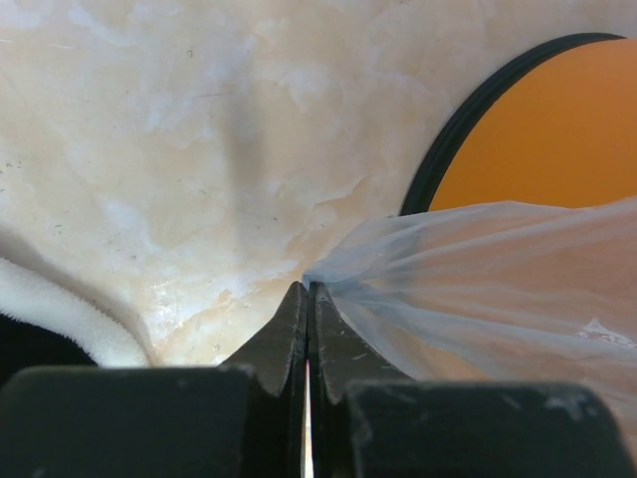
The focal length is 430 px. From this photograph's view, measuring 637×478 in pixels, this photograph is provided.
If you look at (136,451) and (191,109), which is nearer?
(136,451)

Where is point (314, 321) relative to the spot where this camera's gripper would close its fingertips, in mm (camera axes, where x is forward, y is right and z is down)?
(-35, 2, 2)

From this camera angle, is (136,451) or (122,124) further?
(122,124)

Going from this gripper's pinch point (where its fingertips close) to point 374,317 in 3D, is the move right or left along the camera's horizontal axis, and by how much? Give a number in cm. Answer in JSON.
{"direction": "right", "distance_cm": 2.6}

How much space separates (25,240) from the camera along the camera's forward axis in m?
0.151

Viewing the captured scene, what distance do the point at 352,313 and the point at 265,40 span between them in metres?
0.109

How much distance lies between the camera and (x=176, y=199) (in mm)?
168

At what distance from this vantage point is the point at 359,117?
0.616 ft

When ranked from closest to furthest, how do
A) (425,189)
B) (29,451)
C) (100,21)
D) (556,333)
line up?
1. (29,451)
2. (100,21)
3. (556,333)
4. (425,189)

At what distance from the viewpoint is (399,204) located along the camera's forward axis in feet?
0.688

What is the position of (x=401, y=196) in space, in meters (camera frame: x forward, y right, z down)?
(0.209, 0.040, -0.020)

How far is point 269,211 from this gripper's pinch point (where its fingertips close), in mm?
50

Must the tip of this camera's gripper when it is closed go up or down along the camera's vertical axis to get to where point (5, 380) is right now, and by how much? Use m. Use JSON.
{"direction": "down", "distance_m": 0.029}

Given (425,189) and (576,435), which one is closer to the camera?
(576,435)

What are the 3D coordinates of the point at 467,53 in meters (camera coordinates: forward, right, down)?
(0.199, 0.069, -0.086)

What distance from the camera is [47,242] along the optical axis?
15.4 centimetres

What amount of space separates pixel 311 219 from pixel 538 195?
9.3 cm

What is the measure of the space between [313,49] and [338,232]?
8.0 cm

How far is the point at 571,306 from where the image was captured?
16.5cm

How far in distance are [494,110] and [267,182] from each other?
0.111m

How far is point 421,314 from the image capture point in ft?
0.575

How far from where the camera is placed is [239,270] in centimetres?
18.8

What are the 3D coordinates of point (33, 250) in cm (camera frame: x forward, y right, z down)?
(15.3, -10.4, 0.4)

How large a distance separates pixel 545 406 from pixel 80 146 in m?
0.161

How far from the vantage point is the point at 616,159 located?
0.153 m

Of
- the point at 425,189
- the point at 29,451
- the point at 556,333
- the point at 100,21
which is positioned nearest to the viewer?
the point at 29,451

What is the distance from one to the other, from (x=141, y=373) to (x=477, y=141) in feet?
0.633
